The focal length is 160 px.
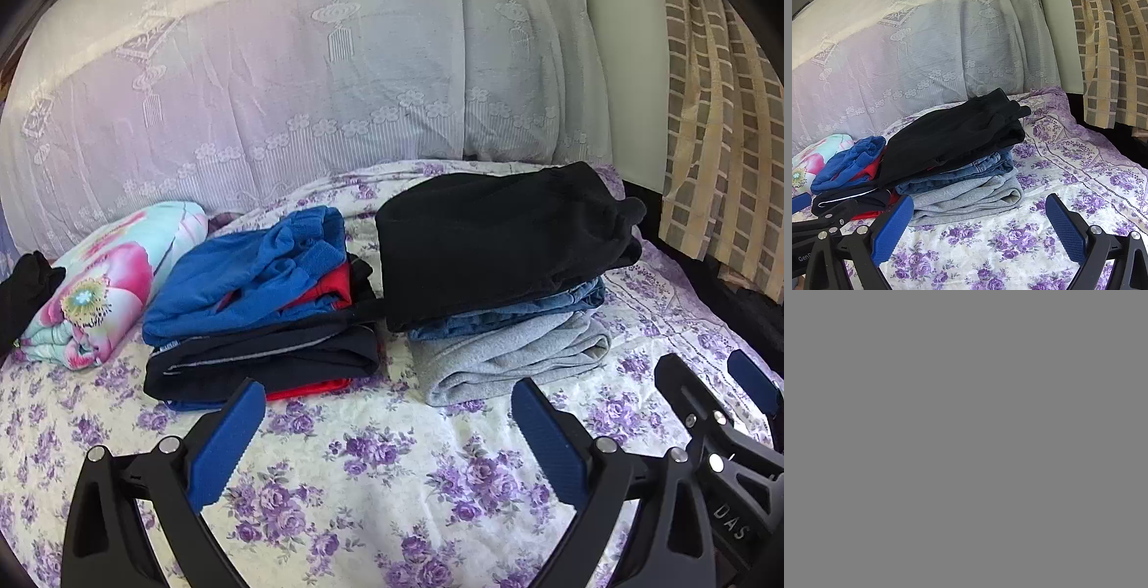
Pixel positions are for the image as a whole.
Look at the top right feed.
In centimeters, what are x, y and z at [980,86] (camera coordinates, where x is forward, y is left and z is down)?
(64.3, -4.2, -24.1)

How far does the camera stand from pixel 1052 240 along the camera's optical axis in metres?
0.190

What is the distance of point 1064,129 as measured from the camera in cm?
49.1

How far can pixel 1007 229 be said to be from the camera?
23.5 cm

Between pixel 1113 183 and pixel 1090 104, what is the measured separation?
235 mm

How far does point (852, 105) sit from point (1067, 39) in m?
1.067

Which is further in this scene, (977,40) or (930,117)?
(977,40)

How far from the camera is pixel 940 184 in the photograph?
28.5 centimetres

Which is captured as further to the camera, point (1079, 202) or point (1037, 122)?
point (1037, 122)

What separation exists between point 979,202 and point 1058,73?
0.711 m

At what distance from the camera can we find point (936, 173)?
263mm

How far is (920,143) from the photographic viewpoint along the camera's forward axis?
0.873ft

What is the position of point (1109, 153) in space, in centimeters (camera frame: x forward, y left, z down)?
(36.4, -42.2, 2.5)

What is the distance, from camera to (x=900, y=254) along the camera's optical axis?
0.664 ft

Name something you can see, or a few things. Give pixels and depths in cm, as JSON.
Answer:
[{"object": "grey pants", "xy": [968, 197], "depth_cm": 28.2}]

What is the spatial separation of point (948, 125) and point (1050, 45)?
27.84 inches

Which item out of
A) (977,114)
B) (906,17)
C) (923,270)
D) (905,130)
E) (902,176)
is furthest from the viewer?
(906,17)

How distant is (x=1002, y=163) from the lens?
294 mm
